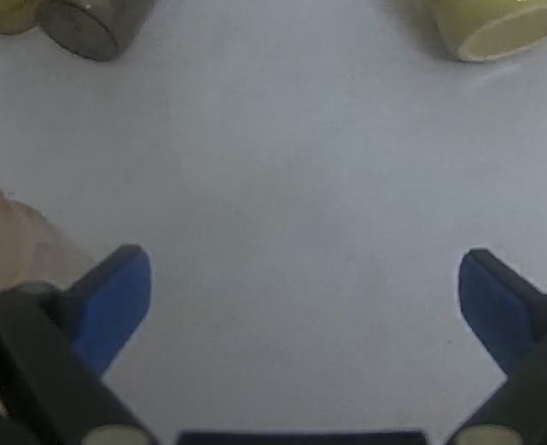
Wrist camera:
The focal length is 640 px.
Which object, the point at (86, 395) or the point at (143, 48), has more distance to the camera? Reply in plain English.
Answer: Looks like the point at (143, 48).
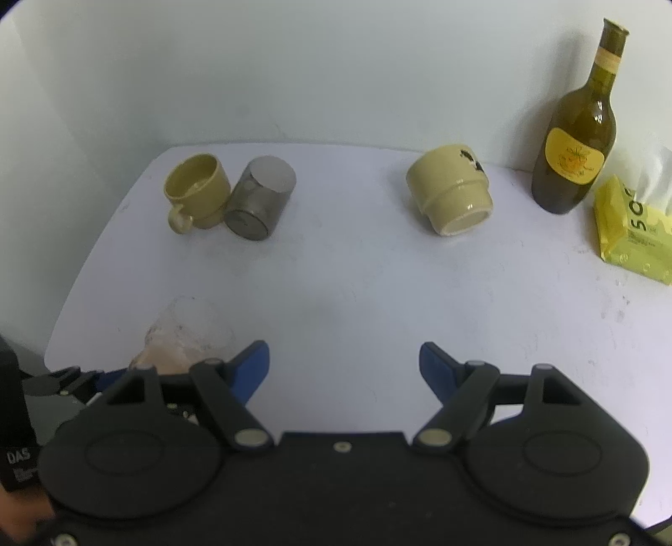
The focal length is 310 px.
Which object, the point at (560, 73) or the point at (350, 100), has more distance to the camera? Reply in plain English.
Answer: Looks like the point at (350, 100).
